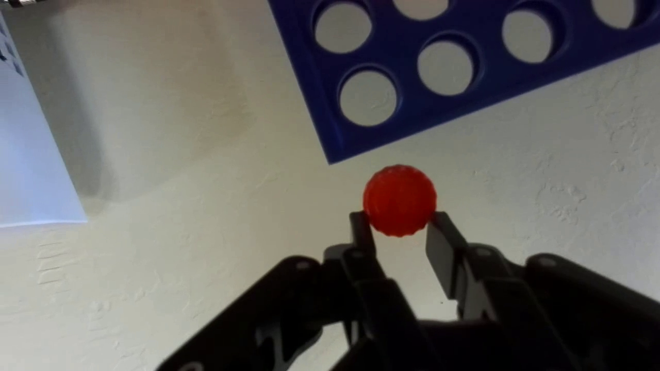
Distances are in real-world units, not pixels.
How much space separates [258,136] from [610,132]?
12.36 inches

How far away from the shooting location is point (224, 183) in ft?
1.162

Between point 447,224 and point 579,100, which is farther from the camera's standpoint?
point 579,100

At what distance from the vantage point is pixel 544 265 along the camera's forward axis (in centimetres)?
11.7

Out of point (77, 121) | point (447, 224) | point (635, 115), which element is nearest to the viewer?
point (447, 224)

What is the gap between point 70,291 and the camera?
1.211ft

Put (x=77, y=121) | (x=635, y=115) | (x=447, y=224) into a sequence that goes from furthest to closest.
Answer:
(x=77, y=121)
(x=635, y=115)
(x=447, y=224)

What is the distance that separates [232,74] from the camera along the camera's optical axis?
34.7cm

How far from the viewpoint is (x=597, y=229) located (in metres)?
0.338

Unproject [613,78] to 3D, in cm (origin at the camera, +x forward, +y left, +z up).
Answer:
(33.1, -24.6, 9.6)

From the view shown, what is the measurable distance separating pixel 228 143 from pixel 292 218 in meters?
0.091

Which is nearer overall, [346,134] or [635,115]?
[346,134]

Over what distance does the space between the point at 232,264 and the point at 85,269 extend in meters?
0.145

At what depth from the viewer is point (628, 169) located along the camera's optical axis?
13.15 inches

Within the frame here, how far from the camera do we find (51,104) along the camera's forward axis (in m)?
0.357

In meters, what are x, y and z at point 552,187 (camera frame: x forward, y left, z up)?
(0.338, -0.196, 0.000)

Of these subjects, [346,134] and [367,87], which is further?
[367,87]

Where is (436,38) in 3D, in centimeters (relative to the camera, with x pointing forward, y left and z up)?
(16.1, -4.4, 6.3)

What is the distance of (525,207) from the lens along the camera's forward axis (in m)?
0.340

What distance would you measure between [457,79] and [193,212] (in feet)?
0.891

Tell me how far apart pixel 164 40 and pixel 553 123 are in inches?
14.12

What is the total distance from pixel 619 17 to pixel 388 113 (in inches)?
8.40

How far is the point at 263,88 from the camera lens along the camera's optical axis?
346 millimetres
